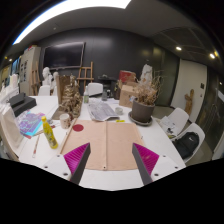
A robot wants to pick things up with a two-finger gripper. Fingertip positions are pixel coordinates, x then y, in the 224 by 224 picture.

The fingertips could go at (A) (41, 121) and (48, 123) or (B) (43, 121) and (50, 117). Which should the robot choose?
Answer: A

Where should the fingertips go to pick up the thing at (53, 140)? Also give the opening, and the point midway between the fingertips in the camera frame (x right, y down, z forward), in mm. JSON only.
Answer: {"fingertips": [[41, 124], [48, 121]], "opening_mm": 53, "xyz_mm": [-362, 60, 365]}

